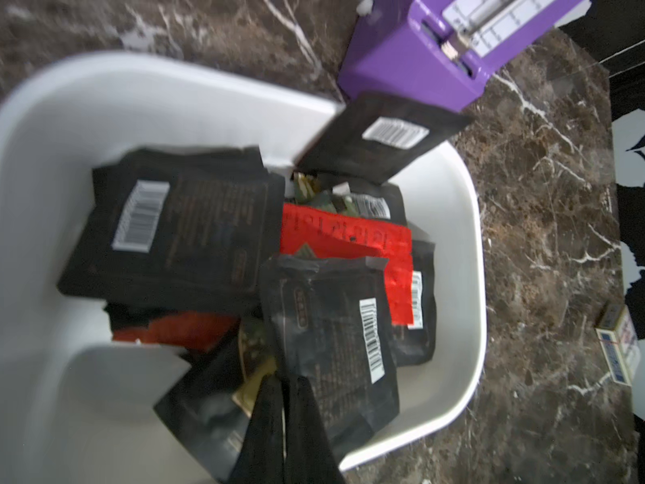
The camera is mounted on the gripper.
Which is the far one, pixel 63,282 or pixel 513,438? pixel 513,438
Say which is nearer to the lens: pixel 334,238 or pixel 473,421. pixel 334,238
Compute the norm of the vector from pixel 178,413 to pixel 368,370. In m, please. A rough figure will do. 0.08 m
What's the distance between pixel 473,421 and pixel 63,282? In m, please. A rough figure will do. 0.35 m
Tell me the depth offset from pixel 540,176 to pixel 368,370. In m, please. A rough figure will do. -0.26 m
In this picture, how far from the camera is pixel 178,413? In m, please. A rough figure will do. 0.10 m
